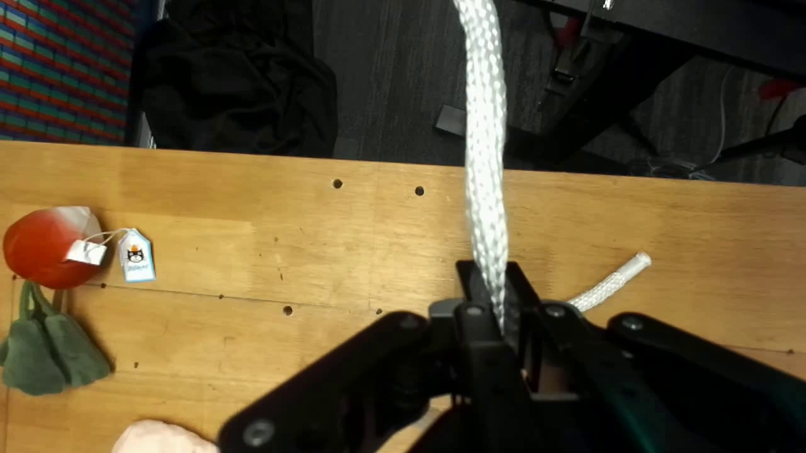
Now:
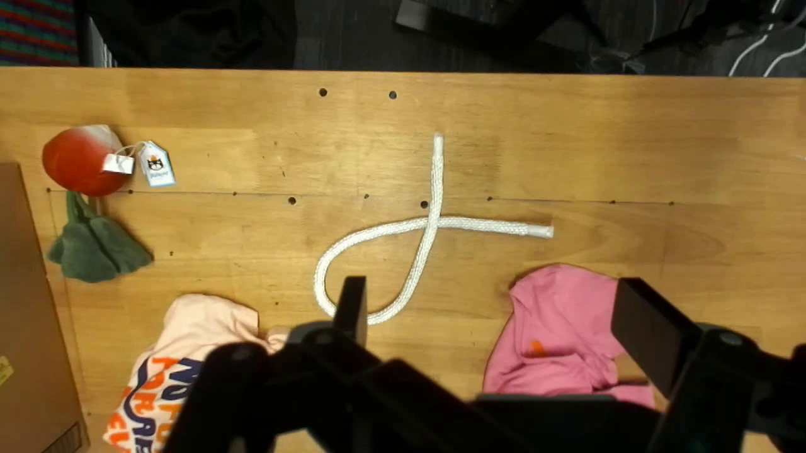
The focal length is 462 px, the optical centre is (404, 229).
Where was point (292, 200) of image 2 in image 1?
[288, 309]
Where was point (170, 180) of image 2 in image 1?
[149, 275]
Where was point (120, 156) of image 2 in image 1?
[90, 243]
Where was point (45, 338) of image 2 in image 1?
out of view
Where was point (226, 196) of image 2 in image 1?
[211, 299]
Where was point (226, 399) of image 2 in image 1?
on the gripper
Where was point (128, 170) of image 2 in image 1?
[96, 260]
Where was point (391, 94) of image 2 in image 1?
[418, 190]
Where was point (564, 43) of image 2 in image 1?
[612, 154]
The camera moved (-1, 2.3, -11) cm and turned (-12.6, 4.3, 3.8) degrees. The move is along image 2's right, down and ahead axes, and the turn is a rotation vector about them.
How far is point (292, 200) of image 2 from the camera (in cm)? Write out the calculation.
Same point in image 1: (288, 309)
Lens distortion: small
Corrected for the turn = (288, 309) rotated by (12.6, -4.3, -3.8) degrees = (255, 216)
Disparity in x = 255 − 292 = -37 px
Pixels from centre = 255 − 404 = -149 px
Depth = (focal length × move right − pixels from centre × move ahead) / disparity = (462 × (-1) − (-149) × (-11)) / (-37) = (-462 − 1639) / (-37) = -2101 / (-37) = 56.8 cm
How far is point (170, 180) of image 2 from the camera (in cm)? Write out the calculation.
Same point in image 1: (149, 275)
Lens distortion: small
Corrected for the turn = (149, 275) rotated by (12.6, -4.3, -3.8) degrees = (103, 192)
Disparity in x = 103 − 170 = -67 px
Pixels from centre = 103 − 404 = -301 px
Depth = (focal length × move right − pixels from centre × move ahead) / disparity = (462 × (-1) − (-301) × (-11)) / (-67) = (-462 − 3311) / (-67) = -3773 / (-67) = 56.3 cm
